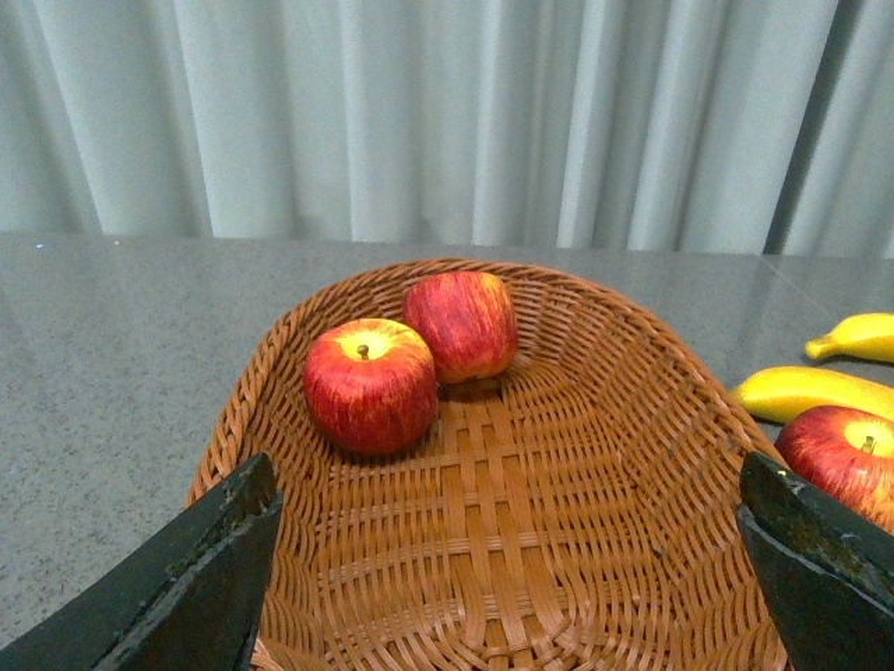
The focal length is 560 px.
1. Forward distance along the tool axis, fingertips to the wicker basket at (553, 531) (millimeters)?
Approximately 109 millimeters
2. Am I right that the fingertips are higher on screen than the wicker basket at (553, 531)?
Yes
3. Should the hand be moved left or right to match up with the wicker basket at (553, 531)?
Right
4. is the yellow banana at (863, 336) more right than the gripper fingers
Yes
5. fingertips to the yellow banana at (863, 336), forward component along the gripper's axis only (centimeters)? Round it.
Approximately 29 centimeters
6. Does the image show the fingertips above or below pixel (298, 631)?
Above
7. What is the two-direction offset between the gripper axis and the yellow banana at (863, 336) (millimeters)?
Right: 307 millimeters / down: 135 millimeters
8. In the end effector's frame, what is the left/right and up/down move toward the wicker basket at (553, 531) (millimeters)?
Right: 43 millimeters / down: 143 millimeters
